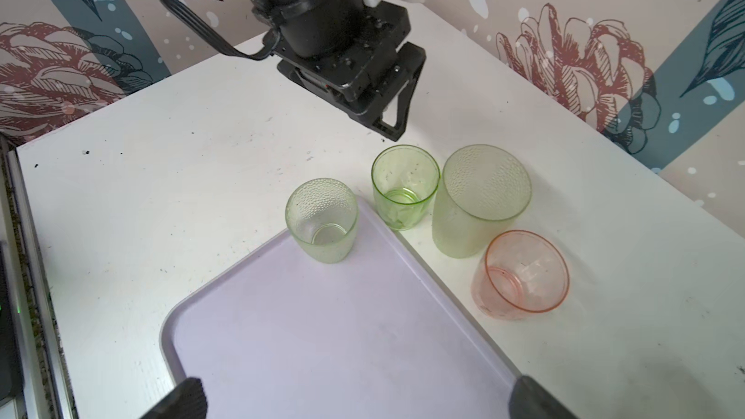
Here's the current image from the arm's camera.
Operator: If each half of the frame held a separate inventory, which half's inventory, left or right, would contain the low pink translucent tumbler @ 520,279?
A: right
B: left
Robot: A
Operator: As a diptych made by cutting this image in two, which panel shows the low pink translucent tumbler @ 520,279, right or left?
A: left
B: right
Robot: B
